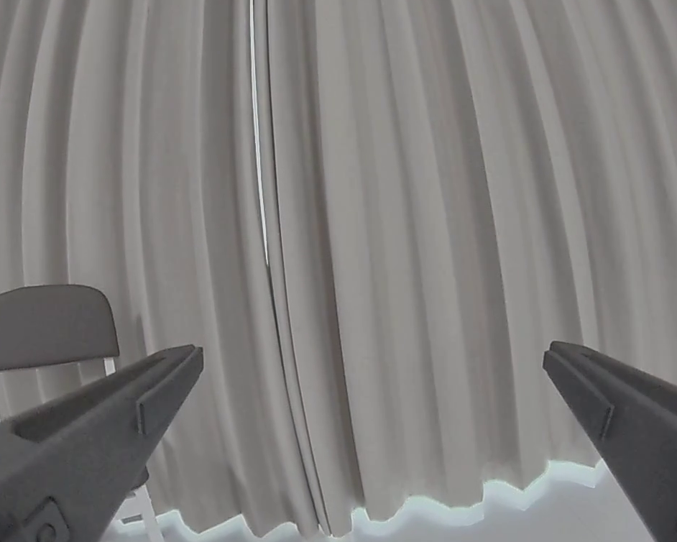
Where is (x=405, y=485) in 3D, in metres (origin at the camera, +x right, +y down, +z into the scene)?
(0.186, 0.649, 1.077)

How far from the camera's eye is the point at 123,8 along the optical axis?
3.200 ft

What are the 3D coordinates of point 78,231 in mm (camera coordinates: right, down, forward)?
(-764, -75, 983)

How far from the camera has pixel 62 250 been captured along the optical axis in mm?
1043

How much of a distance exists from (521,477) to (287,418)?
69.3 cm

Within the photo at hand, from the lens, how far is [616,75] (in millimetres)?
905

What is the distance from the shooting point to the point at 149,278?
0.98 m

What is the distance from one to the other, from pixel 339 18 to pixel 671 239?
126.9 cm

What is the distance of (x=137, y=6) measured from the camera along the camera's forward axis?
0.94 metres

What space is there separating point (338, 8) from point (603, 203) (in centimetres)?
100.1

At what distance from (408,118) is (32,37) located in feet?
4.62

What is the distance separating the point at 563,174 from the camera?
3.021 feet

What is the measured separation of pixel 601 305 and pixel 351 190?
82.8cm

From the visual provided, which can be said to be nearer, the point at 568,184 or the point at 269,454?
the point at 568,184

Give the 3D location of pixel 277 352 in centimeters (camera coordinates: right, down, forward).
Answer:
(-15.4, 21.0, 97.4)

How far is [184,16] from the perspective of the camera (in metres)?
0.94

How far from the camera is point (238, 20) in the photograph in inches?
35.69

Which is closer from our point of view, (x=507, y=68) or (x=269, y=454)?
(x=507, y=68)

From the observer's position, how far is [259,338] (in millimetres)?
977

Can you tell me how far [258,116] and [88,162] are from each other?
565mm
